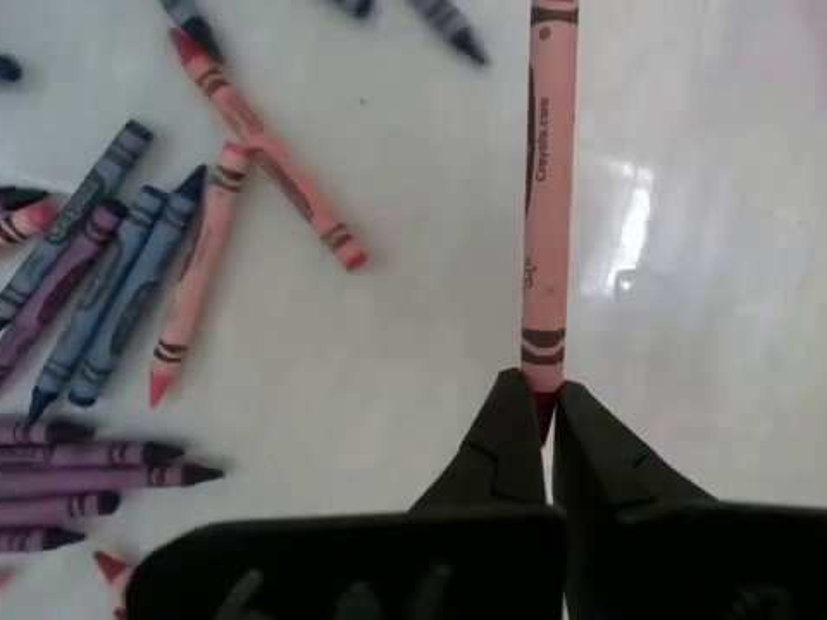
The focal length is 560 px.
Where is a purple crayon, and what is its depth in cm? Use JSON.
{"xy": [64, 276], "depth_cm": 17.9}
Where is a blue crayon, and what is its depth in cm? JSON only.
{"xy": [183, 205], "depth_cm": 17.5}
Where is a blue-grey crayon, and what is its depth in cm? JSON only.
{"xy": [126, 148], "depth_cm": 17.5}
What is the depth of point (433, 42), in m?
0.197
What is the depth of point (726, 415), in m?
0.206
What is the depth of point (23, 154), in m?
0.194
